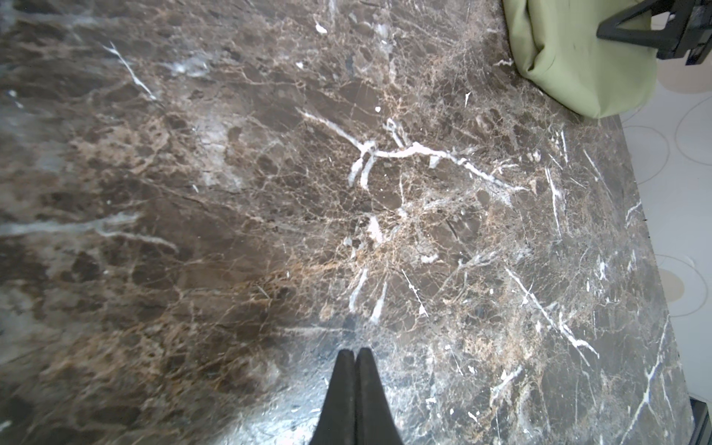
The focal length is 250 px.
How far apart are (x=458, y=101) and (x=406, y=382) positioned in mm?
205

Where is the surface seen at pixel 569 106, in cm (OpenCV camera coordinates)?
(27.0, -13.6, 31.0)

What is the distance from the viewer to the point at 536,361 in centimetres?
21.1

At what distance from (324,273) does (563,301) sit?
255 mm

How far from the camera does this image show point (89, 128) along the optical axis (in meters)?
0.097

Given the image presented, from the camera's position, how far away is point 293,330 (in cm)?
12.2

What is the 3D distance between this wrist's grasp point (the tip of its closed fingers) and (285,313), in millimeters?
43

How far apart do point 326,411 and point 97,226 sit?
4.12 inches

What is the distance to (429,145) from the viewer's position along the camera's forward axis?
0.187 meters

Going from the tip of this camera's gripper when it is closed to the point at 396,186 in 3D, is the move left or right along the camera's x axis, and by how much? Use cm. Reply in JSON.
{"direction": "right", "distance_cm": 3.0}

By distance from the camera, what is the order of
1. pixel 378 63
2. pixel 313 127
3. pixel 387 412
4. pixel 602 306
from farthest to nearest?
pixel 602 306 → pixel 378 63 → pixel 313 127 → pixel 387 412

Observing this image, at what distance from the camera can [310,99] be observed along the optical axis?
0.145 meters

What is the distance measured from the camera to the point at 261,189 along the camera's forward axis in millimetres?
125

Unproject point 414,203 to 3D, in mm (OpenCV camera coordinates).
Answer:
(42, -12, 171)

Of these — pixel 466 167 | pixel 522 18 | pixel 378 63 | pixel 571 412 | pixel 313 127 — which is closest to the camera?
pixel 313 127

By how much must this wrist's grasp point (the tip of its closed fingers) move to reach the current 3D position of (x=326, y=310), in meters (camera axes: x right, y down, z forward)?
(-0.013, -0.008, 0.037)

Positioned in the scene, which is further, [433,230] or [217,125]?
[433,230]

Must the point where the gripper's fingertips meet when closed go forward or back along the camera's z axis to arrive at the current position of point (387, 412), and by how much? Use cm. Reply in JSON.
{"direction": "back", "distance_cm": 2.8}

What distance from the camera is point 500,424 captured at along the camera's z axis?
180 millimetres

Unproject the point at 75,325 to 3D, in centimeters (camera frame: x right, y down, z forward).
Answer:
(-9.8, 3.4, 8.8)

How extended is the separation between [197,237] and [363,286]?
0.285 feet

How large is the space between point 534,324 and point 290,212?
0.749ft

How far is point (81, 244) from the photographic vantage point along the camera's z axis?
9.2cm

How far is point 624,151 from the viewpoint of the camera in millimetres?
399

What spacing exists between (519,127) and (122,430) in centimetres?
34.2

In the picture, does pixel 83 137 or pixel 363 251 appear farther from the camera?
pixel 363 251

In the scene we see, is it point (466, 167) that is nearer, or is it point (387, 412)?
point (387, 412)
